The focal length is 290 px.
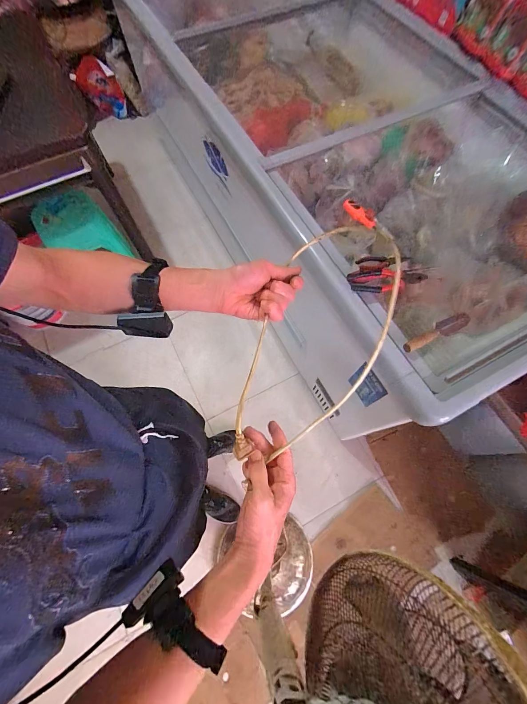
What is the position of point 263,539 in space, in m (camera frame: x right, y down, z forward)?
(0.000, 0.228, 0.349)

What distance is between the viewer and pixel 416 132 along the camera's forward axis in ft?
3.38

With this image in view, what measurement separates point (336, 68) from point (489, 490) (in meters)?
1.83

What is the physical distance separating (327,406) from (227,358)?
22.22 inches

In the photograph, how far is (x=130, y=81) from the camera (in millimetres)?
1806

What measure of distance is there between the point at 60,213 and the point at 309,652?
1.61 metres

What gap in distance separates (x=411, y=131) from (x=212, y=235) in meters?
1.22

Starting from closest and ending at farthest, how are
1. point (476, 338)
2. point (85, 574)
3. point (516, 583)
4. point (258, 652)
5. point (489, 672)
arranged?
point (85, 574)
point (489, 672)
point (476, 338)
point (516, 583)
point (258, 652)

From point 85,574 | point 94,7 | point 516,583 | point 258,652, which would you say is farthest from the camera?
point 94,7

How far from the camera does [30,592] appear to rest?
193mm

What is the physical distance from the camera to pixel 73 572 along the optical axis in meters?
0.24

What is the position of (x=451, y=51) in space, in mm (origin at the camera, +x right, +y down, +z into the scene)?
(701, -1116, 1068)

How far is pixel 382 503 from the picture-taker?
1.20m

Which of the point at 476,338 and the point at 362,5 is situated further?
the point at 362,5

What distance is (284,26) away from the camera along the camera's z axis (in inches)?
49.44

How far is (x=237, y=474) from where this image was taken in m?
1.27

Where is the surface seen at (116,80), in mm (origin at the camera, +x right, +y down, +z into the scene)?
(-961, -1769, 1871)

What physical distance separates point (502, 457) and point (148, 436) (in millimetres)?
1322

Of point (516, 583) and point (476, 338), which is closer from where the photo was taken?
point (476, 338)

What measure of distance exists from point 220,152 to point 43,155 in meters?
0.65

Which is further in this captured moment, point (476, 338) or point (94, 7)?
point (94, 7)

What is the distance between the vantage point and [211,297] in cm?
41.1

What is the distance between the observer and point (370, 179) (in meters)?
1.14
